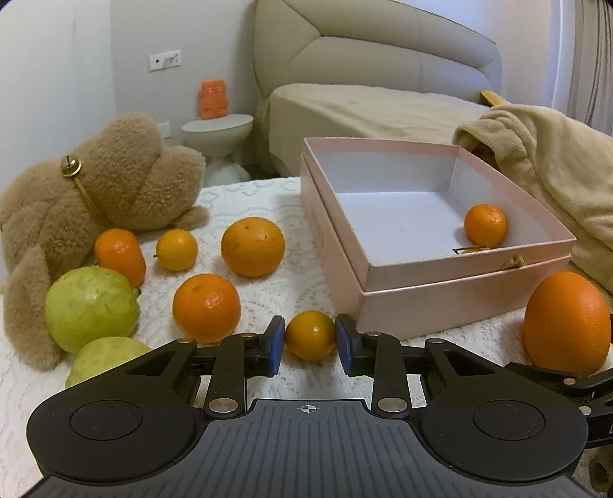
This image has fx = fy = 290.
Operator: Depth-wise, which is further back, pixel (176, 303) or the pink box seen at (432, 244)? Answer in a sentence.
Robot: It would be the pink box seen at (432, 244).
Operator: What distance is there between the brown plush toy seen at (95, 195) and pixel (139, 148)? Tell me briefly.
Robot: Roughly 5.3 cm in a straight line.
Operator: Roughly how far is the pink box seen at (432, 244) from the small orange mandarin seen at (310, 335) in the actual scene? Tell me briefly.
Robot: approx 17.1 cm
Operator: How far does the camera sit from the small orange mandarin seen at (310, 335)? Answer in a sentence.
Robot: The camera is 14.0 cm from the small orange mandarin seen at (310, 335).
